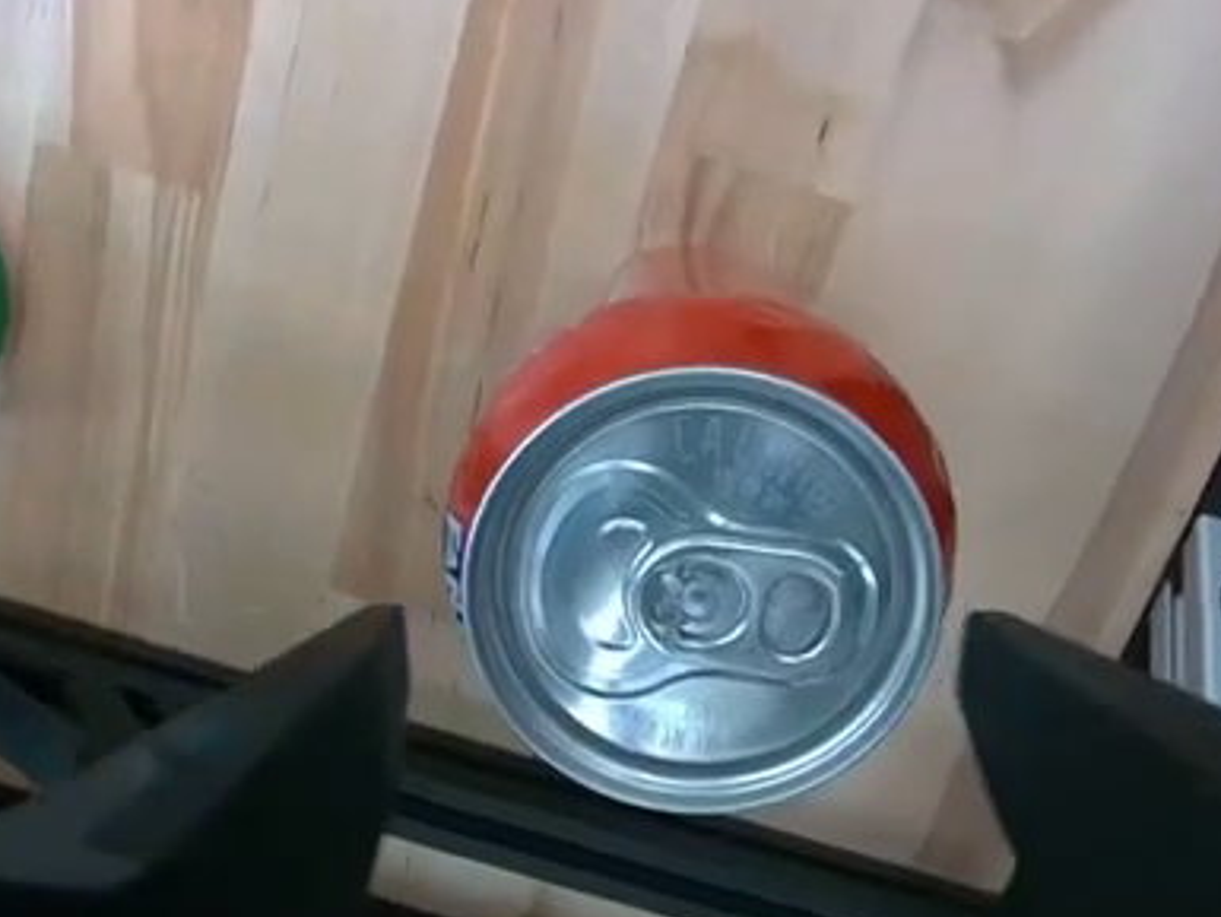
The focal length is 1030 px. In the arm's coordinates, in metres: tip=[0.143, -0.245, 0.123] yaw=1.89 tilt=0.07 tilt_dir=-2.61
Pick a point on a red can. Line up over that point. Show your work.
Red can: pixel (702, 579)
Where the gripper would land: (682, 618)
Gap right in the image ≈ 0.003 m
Gap up in the image ≈ 0.004 m
Image right, in the arm's axes = (cos(yaw), sin(yaw)) = (cos(1.89), sin(1.89)) = (-0.314, 0.949)
Image up, in the arm's axes = (-sin(yaw), cos(yaw)) = (-0.949, -0.314)
Move = gap right × image right + gap up × image up = 0.003 × (-0.314, 0.949) + 0.004 × (-0.949, -0.314) = (-0.005, 0.002) m
Target = tip + move = (0.143, -0.245) + (-0.005, 0.002) = (0.138, -0.243) m
Distance to move = √((-0.005)² + 0.002²) = 0.005 m
Lined up already (within 0.02 m)? 0.005 < 0.02, so yes
